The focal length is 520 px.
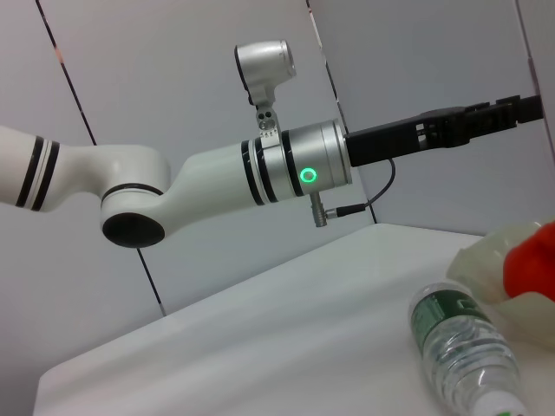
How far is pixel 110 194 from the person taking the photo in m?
0.443

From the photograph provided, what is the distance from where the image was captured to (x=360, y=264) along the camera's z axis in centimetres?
75.4

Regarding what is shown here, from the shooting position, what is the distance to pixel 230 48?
0.821m

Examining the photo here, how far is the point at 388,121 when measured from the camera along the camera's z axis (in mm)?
800

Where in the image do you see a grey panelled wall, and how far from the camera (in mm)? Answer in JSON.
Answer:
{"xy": [173, 87], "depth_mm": 790}

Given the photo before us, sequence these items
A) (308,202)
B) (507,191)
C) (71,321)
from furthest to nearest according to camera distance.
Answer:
(308,202) > (71,321) > (507,191)

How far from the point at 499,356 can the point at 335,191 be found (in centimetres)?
59.0

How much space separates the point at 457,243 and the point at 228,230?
0.349m

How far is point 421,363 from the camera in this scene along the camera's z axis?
0.453 metres

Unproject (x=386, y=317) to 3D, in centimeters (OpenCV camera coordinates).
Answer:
(11.0, 11.6, 56.2)

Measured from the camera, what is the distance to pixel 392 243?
0.808m

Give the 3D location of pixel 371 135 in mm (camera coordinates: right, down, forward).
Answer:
(68, -57, 407)

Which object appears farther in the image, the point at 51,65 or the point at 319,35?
the point at 319,35

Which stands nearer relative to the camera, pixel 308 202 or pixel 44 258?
pixel 44 258

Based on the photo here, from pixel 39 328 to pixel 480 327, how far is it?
0.620 metres

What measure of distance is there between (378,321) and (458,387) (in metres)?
0.217

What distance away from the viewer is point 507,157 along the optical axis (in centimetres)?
62.0

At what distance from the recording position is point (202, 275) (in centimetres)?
83.2
